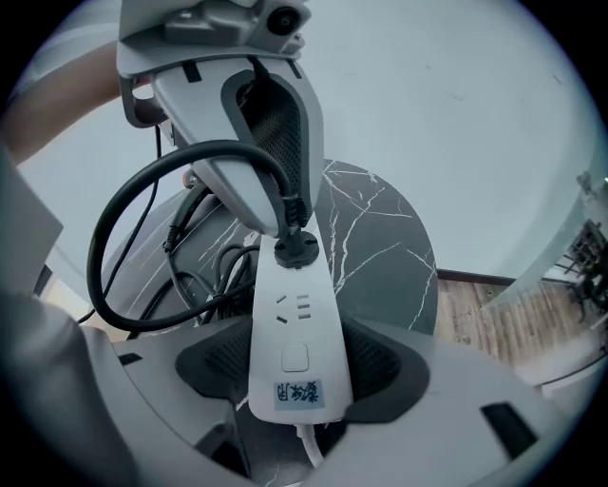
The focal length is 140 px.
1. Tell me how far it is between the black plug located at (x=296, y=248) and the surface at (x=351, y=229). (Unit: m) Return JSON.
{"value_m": 0.11}
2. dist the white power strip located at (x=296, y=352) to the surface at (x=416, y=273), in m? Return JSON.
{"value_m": 0.14}
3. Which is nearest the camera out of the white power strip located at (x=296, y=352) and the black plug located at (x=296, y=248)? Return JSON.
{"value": "white power strip"}
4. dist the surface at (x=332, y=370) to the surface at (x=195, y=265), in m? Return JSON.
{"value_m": 0.19}
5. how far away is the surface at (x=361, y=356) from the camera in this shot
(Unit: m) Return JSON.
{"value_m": 0.06}
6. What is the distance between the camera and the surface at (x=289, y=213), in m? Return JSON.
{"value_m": 0.08}
